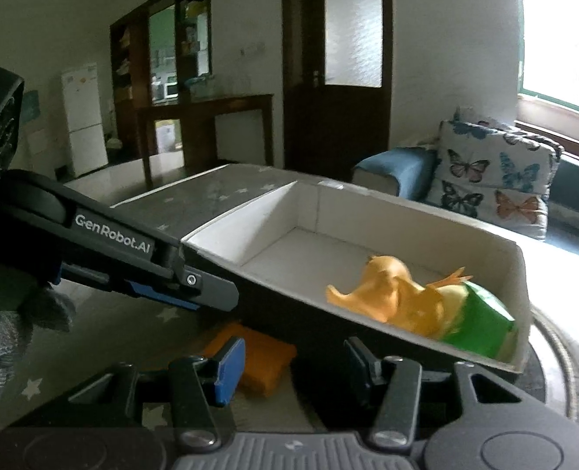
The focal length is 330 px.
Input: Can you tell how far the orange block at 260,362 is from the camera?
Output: Around 0.22m
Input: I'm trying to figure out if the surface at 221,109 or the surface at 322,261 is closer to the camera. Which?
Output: The surface at 322,261
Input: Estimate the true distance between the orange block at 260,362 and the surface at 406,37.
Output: Around 2.09m
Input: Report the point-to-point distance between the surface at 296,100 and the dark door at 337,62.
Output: Around 0.46m
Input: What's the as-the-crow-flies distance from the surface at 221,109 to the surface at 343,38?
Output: Around 1.10m
